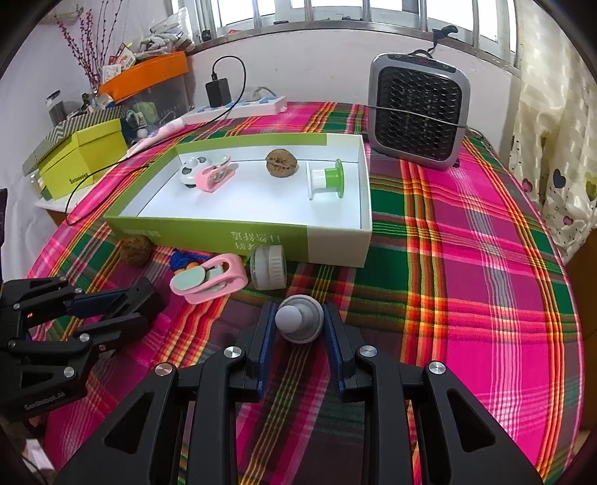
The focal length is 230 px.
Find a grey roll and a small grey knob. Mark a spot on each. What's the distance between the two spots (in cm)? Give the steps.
Grey roll: pixel (268, 267), depth ≈ 12.7 cm
Small grey knob: pixel (299, 323), depth ≈ 9.9 cm
Offset in the image plane ≈ 2.9 cm
Depth offset = 12.7 - 9.9 = 2.8 cm
Straight-line distance = √(offset in the image plane² + depth offset²) = √(2.9² + 2.8²) = 4.0 cm
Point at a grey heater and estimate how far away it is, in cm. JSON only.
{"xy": [418, 112], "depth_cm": 18.7}
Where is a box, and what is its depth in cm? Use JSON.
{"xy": [261, 239], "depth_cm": 14.6}
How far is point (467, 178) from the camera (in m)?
0.221
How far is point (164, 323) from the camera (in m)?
0.134
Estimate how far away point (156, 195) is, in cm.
23.7
